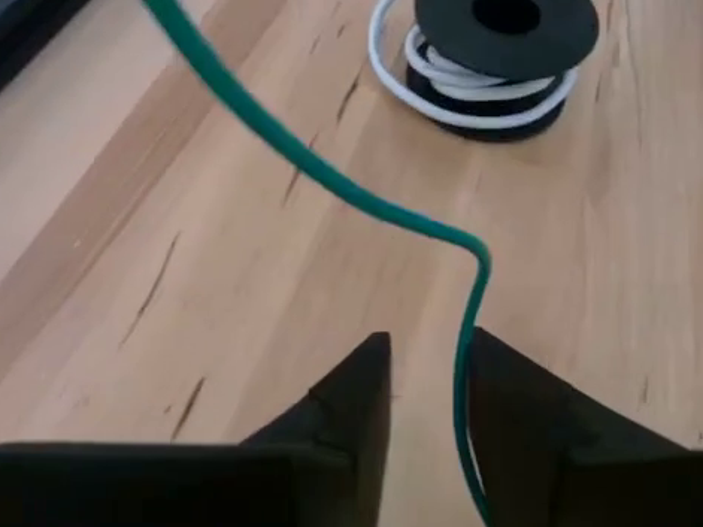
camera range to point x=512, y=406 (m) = 0.069
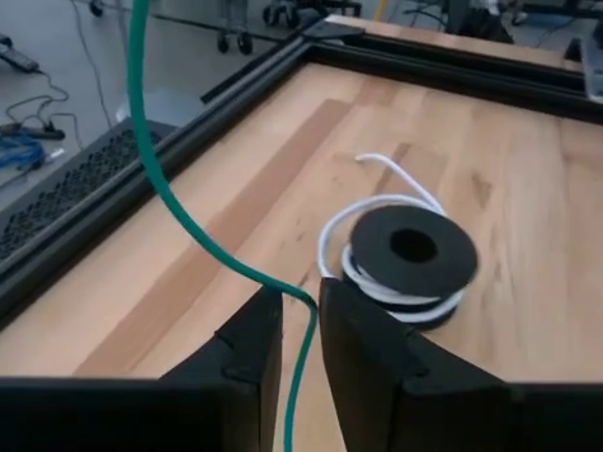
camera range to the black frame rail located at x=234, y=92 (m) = 0.376
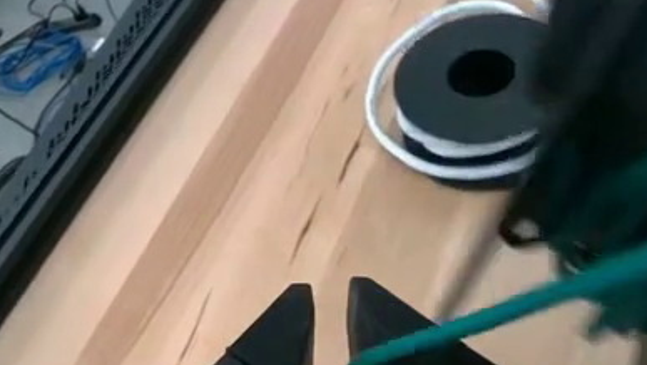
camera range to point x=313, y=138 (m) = 0.263
